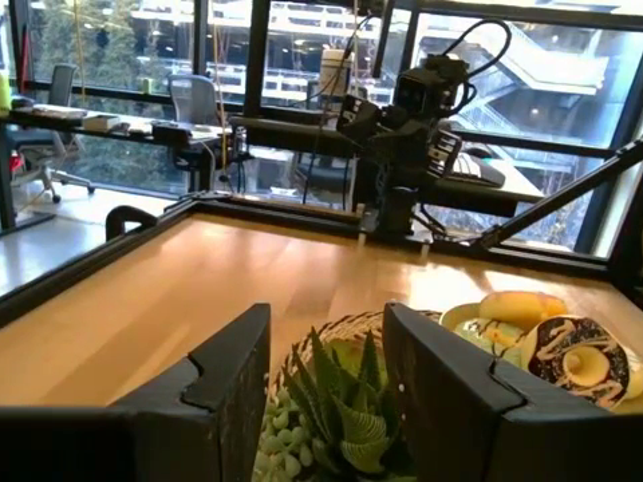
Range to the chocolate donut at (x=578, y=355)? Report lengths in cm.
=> 37.5 centimetres.
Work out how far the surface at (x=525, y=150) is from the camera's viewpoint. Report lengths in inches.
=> 126.7 inches.
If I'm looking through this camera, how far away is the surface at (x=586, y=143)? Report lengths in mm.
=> 3167 millimetres.
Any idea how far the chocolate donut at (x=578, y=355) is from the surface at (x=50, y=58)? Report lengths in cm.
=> 470.2 centimetres.
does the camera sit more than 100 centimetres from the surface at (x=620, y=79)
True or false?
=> True.
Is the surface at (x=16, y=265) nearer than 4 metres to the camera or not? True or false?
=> True.
